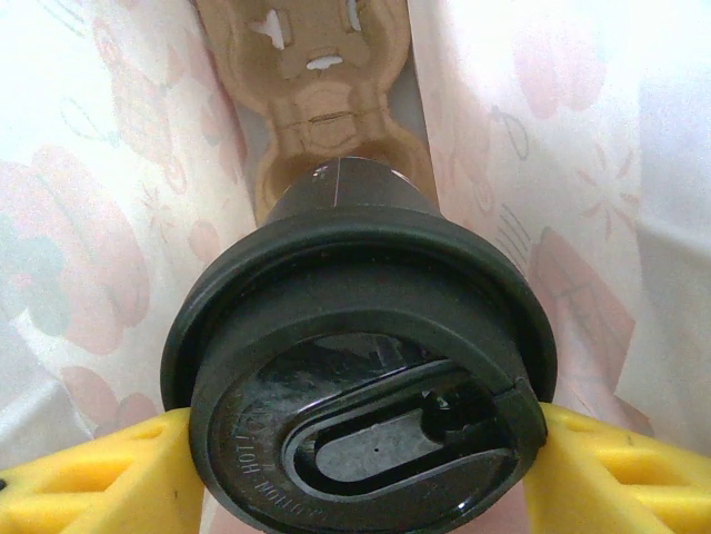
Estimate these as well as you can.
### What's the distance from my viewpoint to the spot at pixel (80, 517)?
Around 5.5cm.

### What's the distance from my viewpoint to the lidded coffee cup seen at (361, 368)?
Around 7.4cm.

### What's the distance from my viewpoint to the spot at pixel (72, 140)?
Around 12.0cm.

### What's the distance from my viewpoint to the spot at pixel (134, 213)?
Around 14.4cm.

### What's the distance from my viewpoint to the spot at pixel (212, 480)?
Around 8.5cm.

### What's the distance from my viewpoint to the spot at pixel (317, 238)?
Around 7.6cm.

